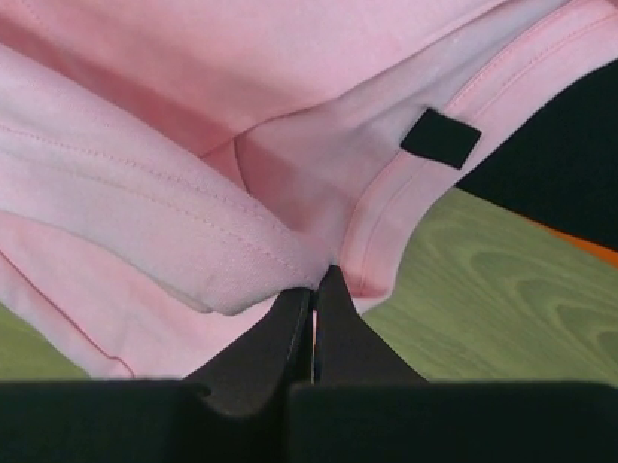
Please report the distance between the lens and the spot at (164, 355). Answer: I'd estimate 23.2 centimetres.
Please report the distance between the lens and the spot at (411, 344). Answer: I'd estimate 26.5 centimetres.
Please report the distance between the lens and the spot at (259, 131). Answer: I'd estimate 20.2 centimetres.
